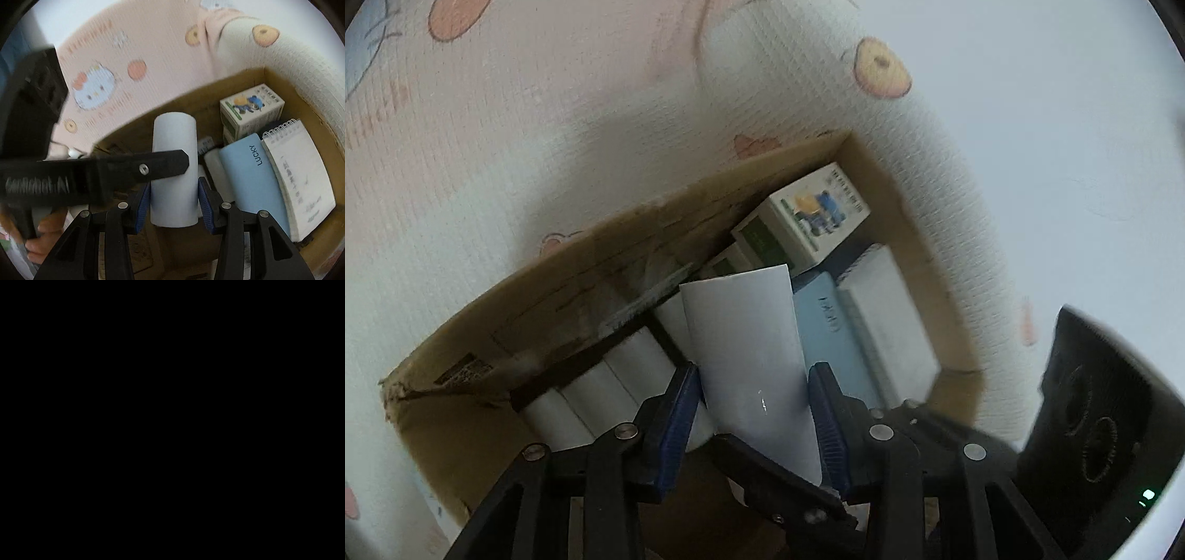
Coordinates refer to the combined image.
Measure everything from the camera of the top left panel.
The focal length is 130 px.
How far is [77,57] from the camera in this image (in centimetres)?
25.2

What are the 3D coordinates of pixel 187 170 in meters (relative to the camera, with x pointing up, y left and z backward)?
(-0.021, -0.011, -0.106)

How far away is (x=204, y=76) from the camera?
11.97 inches

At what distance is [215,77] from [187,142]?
0.268m

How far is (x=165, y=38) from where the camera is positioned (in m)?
0.250

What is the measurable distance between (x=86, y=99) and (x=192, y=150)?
1.400 feet

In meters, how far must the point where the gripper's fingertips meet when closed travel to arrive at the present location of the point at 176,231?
0.166

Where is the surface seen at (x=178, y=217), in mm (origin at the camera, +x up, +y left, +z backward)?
(-63, -4, -101)

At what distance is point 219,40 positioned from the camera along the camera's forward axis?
0.766 ft

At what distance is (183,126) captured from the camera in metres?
0.114

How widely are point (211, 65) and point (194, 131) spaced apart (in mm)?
257

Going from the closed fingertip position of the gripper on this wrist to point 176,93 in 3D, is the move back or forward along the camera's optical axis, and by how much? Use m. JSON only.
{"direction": "forward", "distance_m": 0.217}

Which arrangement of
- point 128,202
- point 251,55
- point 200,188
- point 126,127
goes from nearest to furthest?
1. point 128,202
2. point 200,188
3. point 126,127
4. point 251,55

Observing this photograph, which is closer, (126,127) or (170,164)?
(170,164)

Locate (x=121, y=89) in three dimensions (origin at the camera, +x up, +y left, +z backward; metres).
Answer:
(0.162, 0.153, -0.350)

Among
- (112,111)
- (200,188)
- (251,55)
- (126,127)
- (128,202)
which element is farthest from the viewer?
(112,111)

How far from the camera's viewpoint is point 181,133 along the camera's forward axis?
0.112 m

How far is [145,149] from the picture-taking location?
21.2cm

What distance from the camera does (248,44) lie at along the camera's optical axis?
0.212 meters

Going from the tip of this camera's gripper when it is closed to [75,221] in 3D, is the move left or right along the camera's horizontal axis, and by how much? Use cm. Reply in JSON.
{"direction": "left", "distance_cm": 6.1}

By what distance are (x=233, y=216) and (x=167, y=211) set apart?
5.7 cm

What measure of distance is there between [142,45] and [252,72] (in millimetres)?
267

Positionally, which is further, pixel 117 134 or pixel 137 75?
pixel 137 75

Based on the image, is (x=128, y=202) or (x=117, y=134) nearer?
(x=128, y=202)

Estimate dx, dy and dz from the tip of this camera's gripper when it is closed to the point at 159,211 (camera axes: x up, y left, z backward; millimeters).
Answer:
(-23, 14, 23)

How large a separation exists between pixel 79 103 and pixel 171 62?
0.342 m

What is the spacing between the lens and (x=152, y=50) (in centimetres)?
27.5
